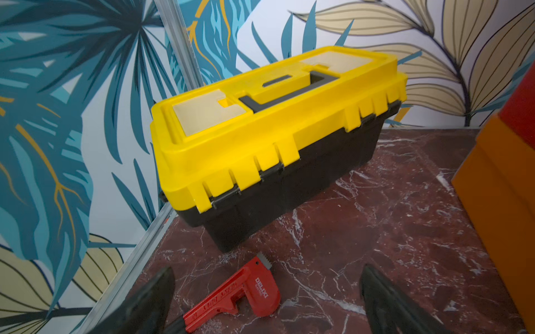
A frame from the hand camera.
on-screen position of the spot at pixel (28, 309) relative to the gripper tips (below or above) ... below
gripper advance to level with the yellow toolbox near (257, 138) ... 13 centimeters
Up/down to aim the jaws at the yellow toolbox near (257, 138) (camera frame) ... up
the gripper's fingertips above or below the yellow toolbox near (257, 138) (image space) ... below
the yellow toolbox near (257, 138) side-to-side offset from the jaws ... left: 1 centimeter
